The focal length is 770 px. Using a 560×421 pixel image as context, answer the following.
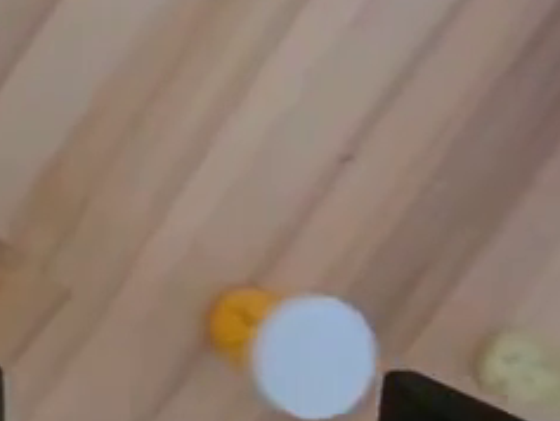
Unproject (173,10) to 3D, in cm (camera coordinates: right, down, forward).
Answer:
(-3.0, -5.5, 21.5)

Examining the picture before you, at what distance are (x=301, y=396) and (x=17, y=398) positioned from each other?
88 millimetres

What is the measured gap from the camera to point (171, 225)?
214 millimetres

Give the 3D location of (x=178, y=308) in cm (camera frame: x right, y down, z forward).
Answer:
(-2.9, 2.8, 21.4)

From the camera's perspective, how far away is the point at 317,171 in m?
0.227

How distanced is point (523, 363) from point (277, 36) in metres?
0.120

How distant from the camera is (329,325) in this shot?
16.2 centimetres

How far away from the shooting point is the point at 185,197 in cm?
21.5

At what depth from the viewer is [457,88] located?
0.240m

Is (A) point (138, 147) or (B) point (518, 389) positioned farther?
(B) point (518, 389)

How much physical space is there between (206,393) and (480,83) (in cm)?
12.1

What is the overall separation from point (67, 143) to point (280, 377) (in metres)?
0.092

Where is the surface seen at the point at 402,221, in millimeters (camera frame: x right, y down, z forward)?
(34, 4, 234)

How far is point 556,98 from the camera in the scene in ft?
0.819

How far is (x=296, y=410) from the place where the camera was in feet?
0.522

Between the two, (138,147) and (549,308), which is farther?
(549,308)

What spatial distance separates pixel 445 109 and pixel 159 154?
3.36 inches

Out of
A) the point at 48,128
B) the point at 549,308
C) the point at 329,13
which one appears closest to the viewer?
the point at 48,128

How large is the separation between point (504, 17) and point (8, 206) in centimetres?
15.4

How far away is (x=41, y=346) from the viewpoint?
0.662 feet

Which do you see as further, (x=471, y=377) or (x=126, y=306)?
(x=471, y=377)

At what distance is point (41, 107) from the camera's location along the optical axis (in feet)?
0.667

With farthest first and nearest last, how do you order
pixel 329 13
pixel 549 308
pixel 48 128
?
pixel 549 308 → pixel 329 13 → pixel 48 128
